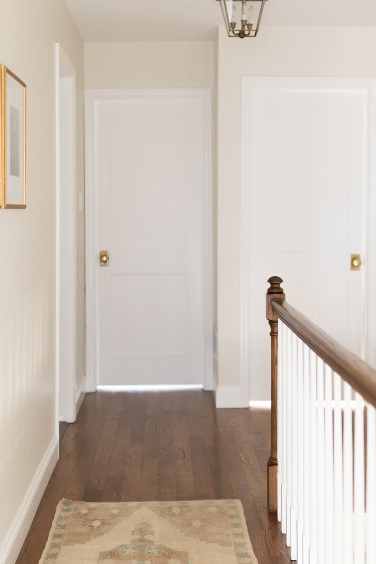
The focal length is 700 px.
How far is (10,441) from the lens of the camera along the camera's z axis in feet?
8.28

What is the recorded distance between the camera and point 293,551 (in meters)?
2.51

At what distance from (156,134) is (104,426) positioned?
2060mm

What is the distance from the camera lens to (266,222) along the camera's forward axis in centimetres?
458

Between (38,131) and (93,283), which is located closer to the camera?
(38,131)

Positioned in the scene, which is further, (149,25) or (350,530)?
(149,25)

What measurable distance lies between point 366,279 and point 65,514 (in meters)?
2.58

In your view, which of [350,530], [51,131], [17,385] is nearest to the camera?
[350,530]

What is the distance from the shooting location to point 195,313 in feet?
16.6

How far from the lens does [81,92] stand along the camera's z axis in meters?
4.71

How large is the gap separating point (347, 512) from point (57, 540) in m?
1.33

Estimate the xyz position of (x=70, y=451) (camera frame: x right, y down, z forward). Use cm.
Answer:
(-62, 90, 374)

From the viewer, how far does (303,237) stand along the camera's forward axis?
460 centimetres

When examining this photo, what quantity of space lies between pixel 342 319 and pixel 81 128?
7.11 feet

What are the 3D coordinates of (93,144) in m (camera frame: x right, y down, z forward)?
(-0.66, -0.97, 4.90)

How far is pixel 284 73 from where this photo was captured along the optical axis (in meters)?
4.45

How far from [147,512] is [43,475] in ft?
1.77

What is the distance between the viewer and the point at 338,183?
4.57 metres

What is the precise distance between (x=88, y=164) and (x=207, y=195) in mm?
861

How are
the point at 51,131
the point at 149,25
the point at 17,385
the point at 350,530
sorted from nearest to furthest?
the point at 350,530, the point at 17,385, the point at 51,131, the point at 149,25

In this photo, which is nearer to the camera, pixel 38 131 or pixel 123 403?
pixel 38 131

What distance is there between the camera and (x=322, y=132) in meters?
4.54

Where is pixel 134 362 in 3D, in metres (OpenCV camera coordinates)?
(-0.38, 0.58, 5.06)
